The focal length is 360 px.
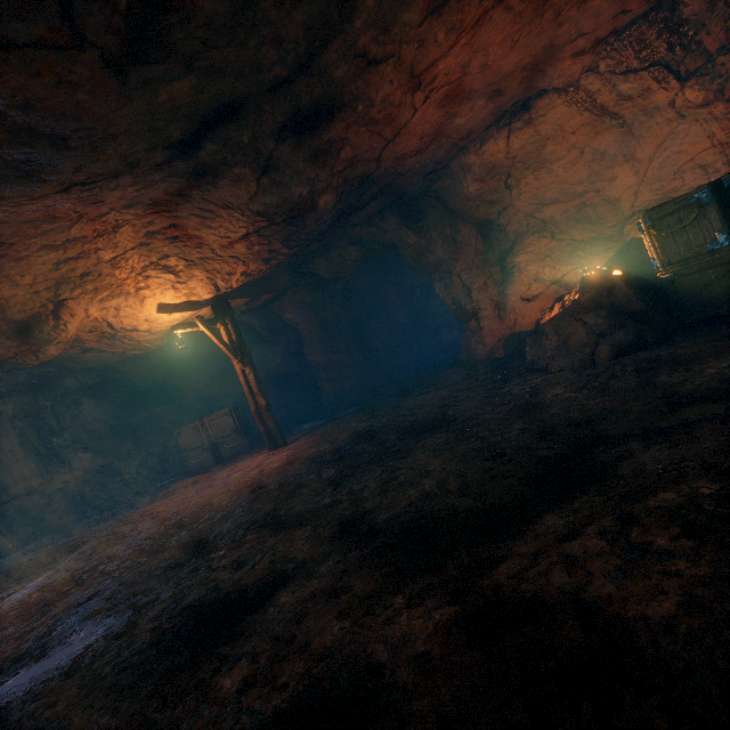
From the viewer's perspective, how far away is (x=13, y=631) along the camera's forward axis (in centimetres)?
439

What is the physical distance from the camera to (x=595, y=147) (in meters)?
8.16

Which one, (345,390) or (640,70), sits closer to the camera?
(640,70)

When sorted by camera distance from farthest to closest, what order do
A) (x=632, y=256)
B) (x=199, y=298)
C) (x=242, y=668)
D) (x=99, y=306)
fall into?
1. (x=199, y=298)
2. (x=99, y=306)
3. (x=632, y=256)
4. (x=242, y=668)

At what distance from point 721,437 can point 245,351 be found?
10166 mm

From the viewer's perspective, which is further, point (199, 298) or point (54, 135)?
point (199, 298)

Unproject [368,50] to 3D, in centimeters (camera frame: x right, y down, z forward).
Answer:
(5, -393, 457)

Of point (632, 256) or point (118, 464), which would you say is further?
point (118, 464)

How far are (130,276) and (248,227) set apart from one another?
3.20 meters

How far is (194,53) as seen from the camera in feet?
12.0

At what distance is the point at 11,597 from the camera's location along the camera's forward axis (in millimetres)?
5719

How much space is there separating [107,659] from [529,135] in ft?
34.6

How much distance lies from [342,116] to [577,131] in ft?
18.8

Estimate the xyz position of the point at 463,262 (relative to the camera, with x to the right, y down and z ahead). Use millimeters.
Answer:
(2889, -2989, 10688)

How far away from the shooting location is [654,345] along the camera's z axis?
5129 mm

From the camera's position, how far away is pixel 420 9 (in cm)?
429

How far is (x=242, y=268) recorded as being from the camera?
9.21 m

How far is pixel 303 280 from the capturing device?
1315 cm

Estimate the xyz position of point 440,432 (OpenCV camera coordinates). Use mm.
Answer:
(1119, 1001, 5383)

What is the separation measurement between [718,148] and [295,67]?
7.97 m

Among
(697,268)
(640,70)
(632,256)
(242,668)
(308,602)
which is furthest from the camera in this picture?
(632,256)

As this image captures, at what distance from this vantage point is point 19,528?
12172mm

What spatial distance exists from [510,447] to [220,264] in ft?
25.9
